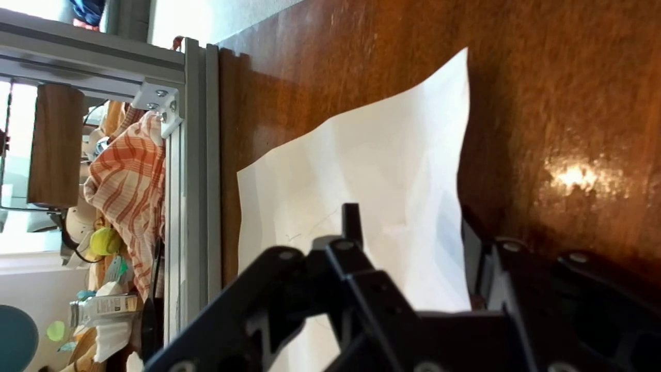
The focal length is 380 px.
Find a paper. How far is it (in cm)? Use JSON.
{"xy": [375, 160], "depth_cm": 22.8}
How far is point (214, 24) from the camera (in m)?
0.496
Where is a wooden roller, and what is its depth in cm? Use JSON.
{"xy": [58, 114], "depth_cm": 36.2}
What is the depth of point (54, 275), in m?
1.976
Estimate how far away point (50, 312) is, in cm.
196.1
